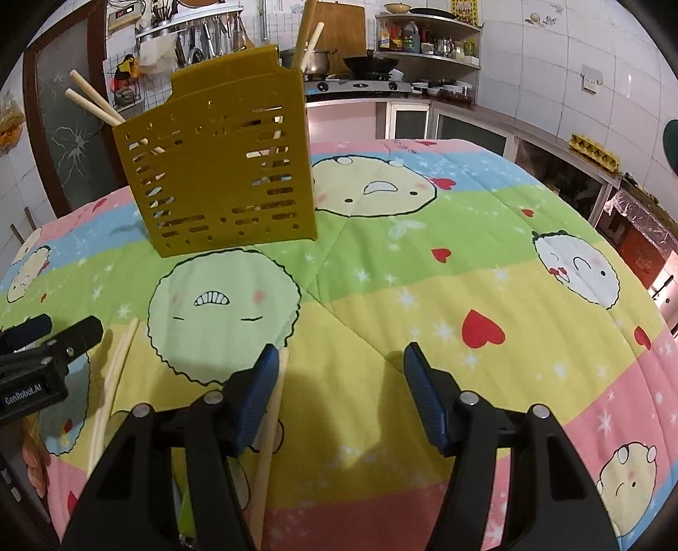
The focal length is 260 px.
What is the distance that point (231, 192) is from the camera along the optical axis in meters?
0.173

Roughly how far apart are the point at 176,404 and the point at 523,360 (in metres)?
0.191

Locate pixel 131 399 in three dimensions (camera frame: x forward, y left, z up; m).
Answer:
(0.105, 0.123, -0.072)

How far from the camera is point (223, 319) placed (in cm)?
14.8

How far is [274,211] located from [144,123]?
12.7 centimetres

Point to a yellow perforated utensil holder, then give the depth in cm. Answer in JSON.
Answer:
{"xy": [220, 169], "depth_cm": 16.0}

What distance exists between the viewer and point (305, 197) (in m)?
0.184

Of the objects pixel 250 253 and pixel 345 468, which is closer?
pixel 345 468

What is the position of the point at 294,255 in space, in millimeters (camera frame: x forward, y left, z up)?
(191, 34, 17)

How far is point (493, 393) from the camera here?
0.105 meters

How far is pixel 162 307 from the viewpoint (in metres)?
0.154

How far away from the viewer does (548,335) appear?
0.396 ft

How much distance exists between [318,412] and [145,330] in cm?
12.9

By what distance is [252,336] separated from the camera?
141 millimetres

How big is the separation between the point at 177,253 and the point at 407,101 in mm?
1397

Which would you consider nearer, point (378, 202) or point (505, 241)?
point (505, 241)

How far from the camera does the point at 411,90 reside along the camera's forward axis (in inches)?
45.36

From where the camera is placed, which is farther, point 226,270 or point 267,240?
point 267,240
